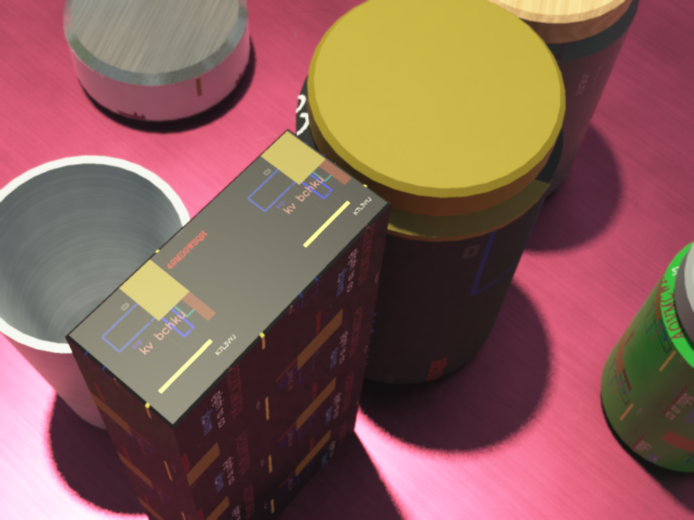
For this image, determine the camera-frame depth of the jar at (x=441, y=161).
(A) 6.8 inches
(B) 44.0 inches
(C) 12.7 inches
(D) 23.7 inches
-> C
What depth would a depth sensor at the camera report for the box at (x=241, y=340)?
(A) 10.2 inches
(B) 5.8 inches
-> A
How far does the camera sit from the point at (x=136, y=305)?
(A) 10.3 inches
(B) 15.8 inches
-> A
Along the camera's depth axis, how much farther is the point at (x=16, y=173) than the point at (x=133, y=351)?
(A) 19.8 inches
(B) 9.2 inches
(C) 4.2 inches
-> B
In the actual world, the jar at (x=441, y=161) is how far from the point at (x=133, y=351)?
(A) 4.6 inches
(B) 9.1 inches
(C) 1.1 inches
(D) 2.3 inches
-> A
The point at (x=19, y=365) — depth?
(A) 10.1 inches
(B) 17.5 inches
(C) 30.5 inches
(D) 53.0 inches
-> B
